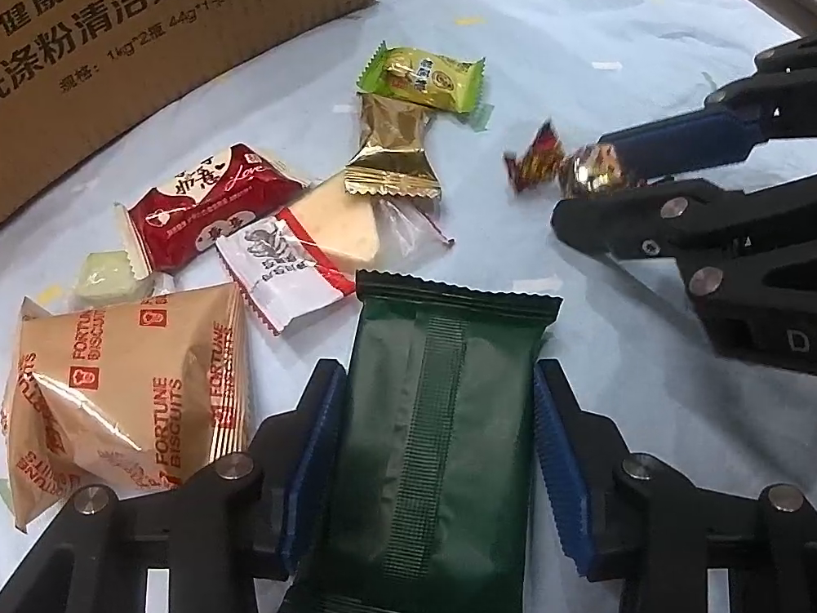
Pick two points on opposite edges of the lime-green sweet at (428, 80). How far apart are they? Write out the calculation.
True span ≈ 4.5 cm
Edge pixels: (363, 69), (482, 90)
Span in pixels = √((482 - 363)² + (90 - 69)²) = 121 px
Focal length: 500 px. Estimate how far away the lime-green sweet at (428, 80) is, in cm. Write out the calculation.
Depth = focal length × true span / span in pixels = 500 × 4.5 / 121 = 18.6 cm
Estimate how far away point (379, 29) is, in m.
0.21
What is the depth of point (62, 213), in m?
0.15
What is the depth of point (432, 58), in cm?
18.3
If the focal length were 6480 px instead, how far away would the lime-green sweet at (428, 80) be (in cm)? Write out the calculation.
Depth = focal length × true span / span in pixels = 6480 × 4.5 / 121 = 241.0 cm
